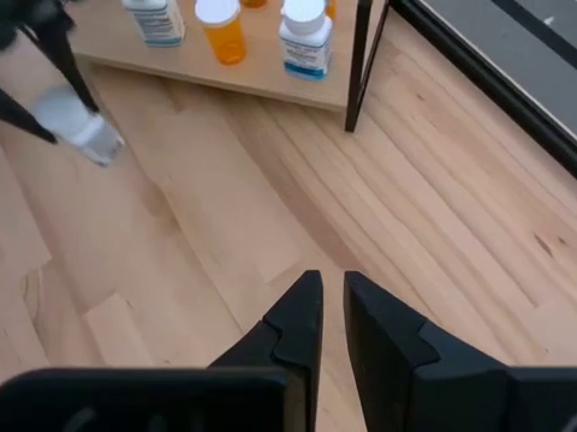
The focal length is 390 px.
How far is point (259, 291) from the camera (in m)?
0.41
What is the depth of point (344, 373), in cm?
37.6
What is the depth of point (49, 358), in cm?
40.1
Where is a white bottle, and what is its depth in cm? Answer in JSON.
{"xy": [305, 24], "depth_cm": 36.4}
